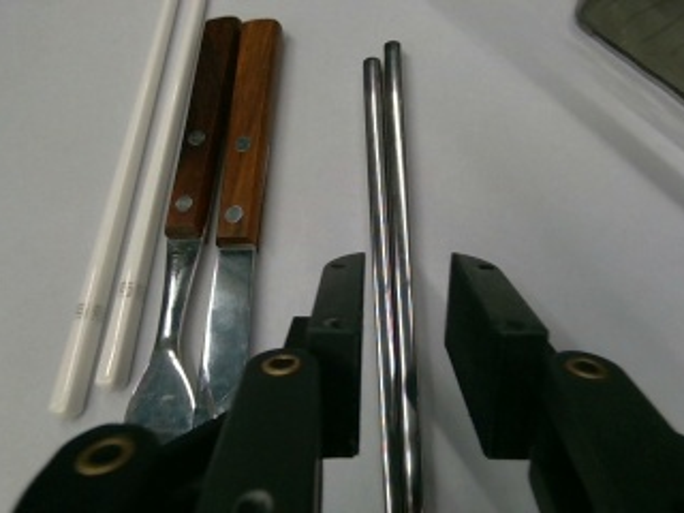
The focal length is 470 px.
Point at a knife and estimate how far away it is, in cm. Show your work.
Location: (227, 338)
Endpoints: (219, 220), (259, 225)
Size in the image = √((259 - 219)² + (225 - 220)²) = 40 px
True size ≈ 1.3 cm
Distance from the camera = focal length · true size / size in the image = 470 · 1.3 / 40 = 15.3 cm
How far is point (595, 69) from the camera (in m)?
0.163
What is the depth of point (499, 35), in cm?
17.5
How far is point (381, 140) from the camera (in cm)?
16.3
